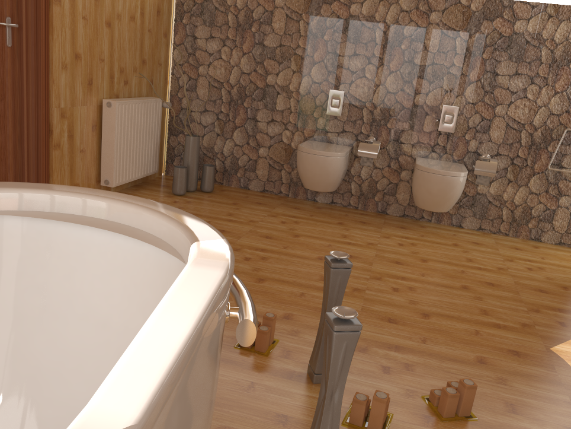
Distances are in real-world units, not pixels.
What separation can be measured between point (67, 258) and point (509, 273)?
276 cm

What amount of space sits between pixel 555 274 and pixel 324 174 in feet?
5.51

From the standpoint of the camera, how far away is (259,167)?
447cm

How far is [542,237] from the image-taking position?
159 inches

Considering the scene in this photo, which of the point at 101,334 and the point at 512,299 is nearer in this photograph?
the point at 101,334

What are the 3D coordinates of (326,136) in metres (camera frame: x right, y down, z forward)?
(0.33, -0.64, 4.28)

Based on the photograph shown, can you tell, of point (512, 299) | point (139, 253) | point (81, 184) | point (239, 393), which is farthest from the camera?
point (81, 184)

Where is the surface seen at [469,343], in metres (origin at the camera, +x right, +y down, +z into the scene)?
(0.81, 0.57, 2.31)

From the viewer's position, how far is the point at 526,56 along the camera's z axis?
3.79 m

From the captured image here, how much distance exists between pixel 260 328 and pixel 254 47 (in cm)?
286

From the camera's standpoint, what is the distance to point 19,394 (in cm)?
133

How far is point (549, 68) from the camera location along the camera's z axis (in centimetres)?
377

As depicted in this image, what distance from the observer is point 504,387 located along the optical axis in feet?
6.55

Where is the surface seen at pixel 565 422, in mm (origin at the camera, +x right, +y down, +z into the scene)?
(977, 722, 1823)

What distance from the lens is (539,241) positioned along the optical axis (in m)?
4.07

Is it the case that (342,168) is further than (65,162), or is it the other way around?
(342,168)

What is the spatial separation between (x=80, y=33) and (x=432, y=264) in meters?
2.61

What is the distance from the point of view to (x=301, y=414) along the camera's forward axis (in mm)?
1689

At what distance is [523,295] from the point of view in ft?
9.67

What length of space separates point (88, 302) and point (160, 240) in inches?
11.7

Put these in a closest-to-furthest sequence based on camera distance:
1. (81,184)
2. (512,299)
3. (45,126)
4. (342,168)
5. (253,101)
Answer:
(512,299) < (45,126) < (81,184) < (342,168) < (253,101)

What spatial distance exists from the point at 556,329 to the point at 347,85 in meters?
2.38
